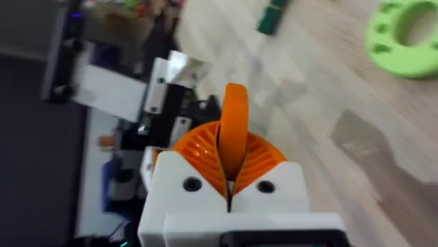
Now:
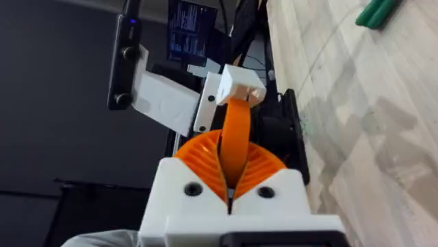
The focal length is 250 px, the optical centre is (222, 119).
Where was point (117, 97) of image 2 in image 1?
[56, 88]
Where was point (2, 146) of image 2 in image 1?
out of view
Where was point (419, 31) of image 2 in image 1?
[298, 31]
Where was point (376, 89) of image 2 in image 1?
[279, 74]
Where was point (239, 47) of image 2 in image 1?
hidden
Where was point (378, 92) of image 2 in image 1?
[280, 76]
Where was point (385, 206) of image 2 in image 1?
[299, 149]
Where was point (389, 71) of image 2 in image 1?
[285, 60]
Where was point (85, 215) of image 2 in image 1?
out of view
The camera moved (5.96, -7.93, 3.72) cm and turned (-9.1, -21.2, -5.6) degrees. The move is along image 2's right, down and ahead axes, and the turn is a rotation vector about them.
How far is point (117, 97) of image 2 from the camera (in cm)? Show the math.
Same point in image 1: (56, 88)
Lens distortion: small
With the camera's turn undone = (56, 88) rotated by (9.1, 21.2, 5.6) degrees = (169, 44)
Shift in y = 44 - 97 = -53 px
Pixels from centre = 44 - 119 = -75 px
Depth = (focal length × move down - pixels from centre × move ahead) / shift = (250 × (-7.93) - (-75) × 3.72) / (-53) = (-1982.5 - (-279)) / (-53) = -1703.5 / (-53) = 32.1 cm
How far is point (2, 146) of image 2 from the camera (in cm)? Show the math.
Same point in image 1: out of view, so can't triangulate
Depth ≈ 208.8 cm
